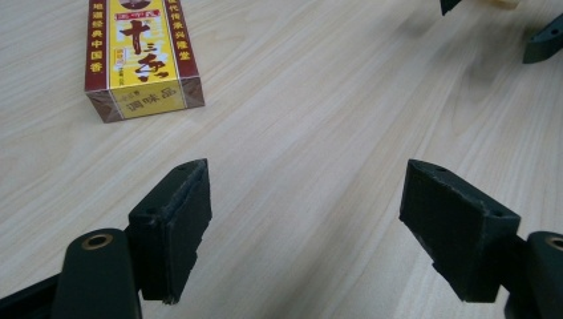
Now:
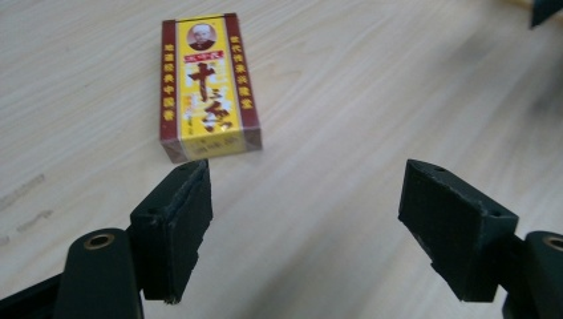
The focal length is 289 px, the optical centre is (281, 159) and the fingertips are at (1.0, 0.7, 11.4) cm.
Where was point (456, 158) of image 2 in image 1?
[399, 108]
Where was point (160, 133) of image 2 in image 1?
[85, 83]
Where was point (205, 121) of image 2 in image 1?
[138, 72]
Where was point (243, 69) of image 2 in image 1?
[181, 26]
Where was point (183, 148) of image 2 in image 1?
[114, 101]
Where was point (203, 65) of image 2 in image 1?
[137, 22]
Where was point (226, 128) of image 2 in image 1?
[162, 77]
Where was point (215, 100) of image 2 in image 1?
[150, 52]
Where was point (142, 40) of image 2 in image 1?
[69, 7]
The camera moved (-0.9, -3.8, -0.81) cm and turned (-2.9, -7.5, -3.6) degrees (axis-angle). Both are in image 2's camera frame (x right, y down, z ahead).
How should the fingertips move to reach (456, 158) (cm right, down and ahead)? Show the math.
Match in image 1: (399, 108)
Lens distortion: small
With the camera's turn undone = (399, 108) rotated by (2.9, 7.5, 3.6) degrees = (451, 98)
Parallax in y = 98 - 158 = -60 px
Pixels from centre = 98 - 159 = -61 px
Depth = (focal length * move down - pixels from centre * move ahead) / parallax = (289 * (-3.8) - (-61) * (-0.81)) / (-60) = (-1098.2 - 49.41) / (-60) = -1147.61 / (-60) = 19.1 cm
Right of the camera = (x - centre x) * depth / focal length = (456 - 281) * 19.1 / 289 = 11.6 cm
Down from the camera = (y - centre y) * depth / focal length = (158 - 159) * 19.1 / 289 = -0.1 cm
From the fingertips = (right, down, depth) - fingertips = (11.6, -0.1, 19.1) - (1.0, 0.7, 11.4) = (10.6, -0.8, 7.7) cm
Between the fingers? no
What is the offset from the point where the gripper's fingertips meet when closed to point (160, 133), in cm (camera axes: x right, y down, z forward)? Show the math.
Match in image 1: (85, 83)
Lens distortion: small
With the camera's turn undone = (85, 83) rotated by (2.9, 7.5, 3.6) degrees = (139, 63)
Parallax in y = 63 - 133 = -70 px
Pixels from centre = 63 - 159 = -96 px
Depth = (focal length * move down - pixels from centre * move ahead) / parallax = (289 * (-3.8) - (-96) * (-0.81)) / (-70) = (-1098.2 - 77.76) / (-70) = -1175.96 / (-70) = 16.8 cm
Right of the camera = (x - centre x) * depth / focal length = (160 - 281) * 16.8 / 289 = -7.0 cm
Down from the camera = (y - centre y) * depth / focal length = (133 - 159) * 16.8 / 289 = -1.5 cm
From the fingertips = (right, down, depth) - fingertips = (-7.0, -1.5, 16.8) - (1.0, 0.7, 11.4) = (-8.0, -2.2, 5.4) cm
Between the fingers? no
